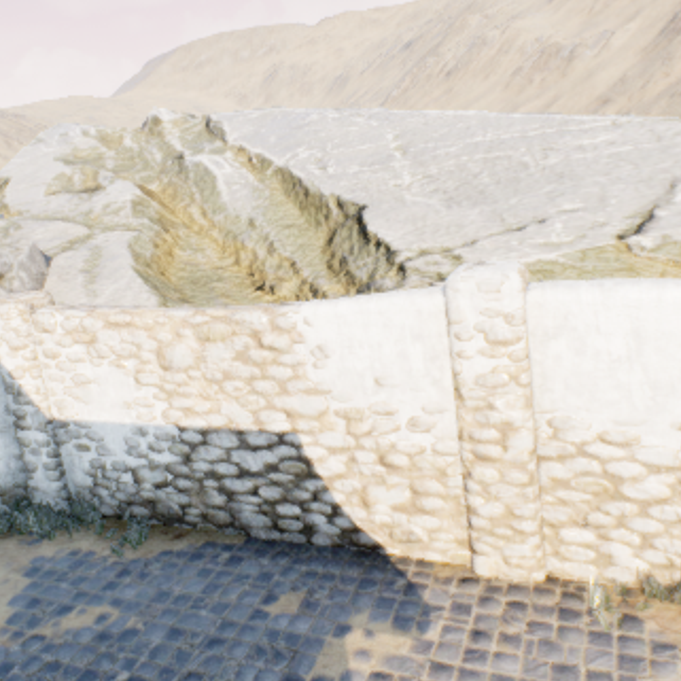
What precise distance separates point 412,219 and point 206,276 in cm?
416

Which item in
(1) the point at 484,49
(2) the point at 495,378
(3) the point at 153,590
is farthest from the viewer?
(1) the point at 484,49

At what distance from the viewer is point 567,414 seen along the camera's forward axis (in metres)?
6.81

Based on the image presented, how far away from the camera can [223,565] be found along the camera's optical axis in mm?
8169

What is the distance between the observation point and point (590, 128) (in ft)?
36.9

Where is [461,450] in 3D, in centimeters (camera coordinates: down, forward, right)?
(111, 723, 120)

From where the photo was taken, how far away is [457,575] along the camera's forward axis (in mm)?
7570

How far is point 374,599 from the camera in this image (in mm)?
7332

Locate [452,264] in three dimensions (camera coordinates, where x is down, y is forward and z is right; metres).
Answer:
(-1.06, 9.36, 1.48)

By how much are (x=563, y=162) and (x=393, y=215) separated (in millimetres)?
2701

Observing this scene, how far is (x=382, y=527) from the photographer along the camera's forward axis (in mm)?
7978

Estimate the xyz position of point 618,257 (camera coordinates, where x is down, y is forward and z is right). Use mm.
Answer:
(-1078, 8931, 3467)

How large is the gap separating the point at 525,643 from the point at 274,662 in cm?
231

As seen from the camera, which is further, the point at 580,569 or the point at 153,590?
the point at 153,590

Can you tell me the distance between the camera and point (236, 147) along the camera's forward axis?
14.7 meters

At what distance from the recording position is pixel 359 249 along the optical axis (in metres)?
10.8

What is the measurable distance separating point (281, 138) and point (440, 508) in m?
9.38

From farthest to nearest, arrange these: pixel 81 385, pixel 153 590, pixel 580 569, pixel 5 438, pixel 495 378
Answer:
pixel 5 438
pixel 81 385
pixel 153 590
pixel 580 569
pixel 495 378

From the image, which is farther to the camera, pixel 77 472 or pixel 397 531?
pixel 77 472

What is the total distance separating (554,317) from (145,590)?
542cm

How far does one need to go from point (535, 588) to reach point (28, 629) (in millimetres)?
5430

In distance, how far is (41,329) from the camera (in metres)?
8.91

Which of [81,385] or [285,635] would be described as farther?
[81,385]
